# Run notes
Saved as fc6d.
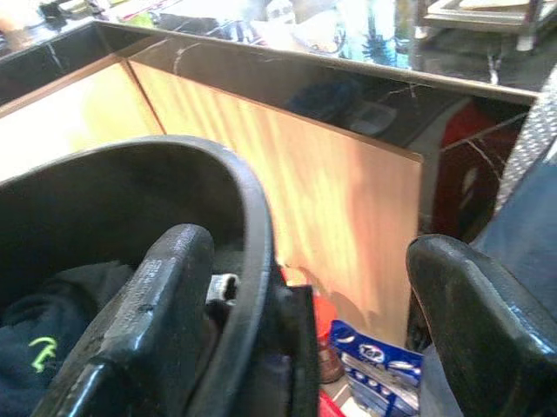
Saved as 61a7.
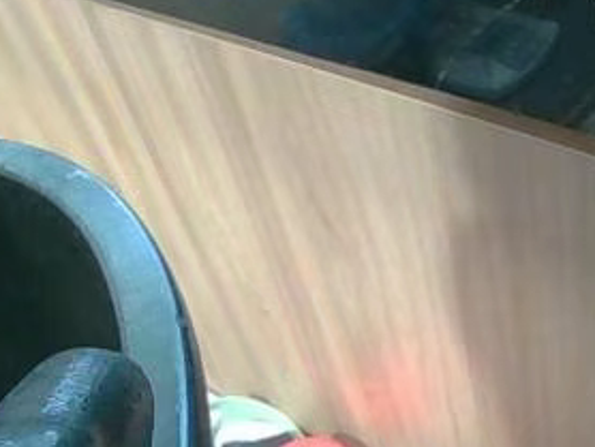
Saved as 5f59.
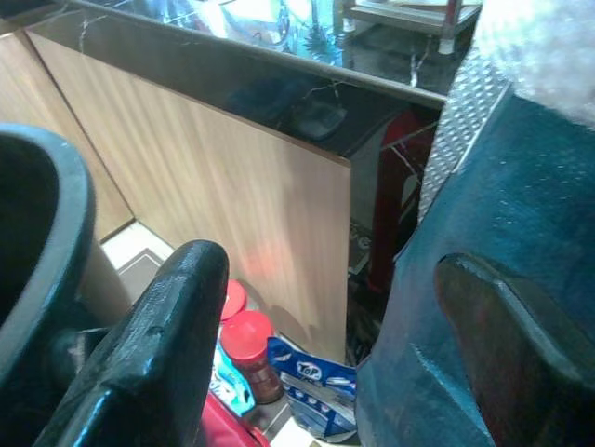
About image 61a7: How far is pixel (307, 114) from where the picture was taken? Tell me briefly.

57 centimetres.

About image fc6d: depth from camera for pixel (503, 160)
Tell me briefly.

Looks like 33 centimetres.

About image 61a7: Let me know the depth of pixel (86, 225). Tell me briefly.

Looks like 17 centimetres.

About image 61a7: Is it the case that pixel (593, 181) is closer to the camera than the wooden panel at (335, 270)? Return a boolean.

true

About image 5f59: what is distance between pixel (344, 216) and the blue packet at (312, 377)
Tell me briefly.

Close to 40 centimetres.

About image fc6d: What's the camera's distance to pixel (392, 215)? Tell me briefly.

About 53 centimetres.

